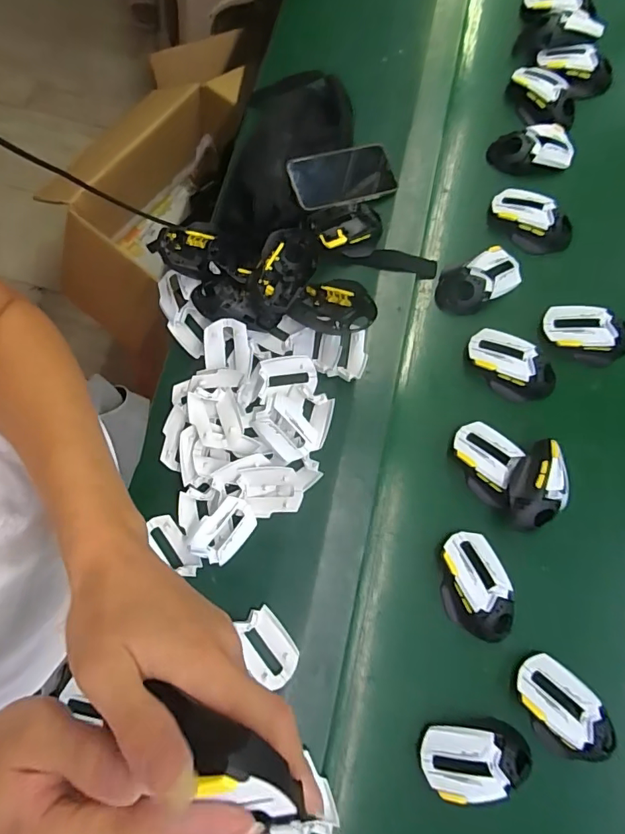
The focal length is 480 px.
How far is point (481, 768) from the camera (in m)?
0.487
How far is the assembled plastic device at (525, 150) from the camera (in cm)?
70.1
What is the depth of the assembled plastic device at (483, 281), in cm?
64.8
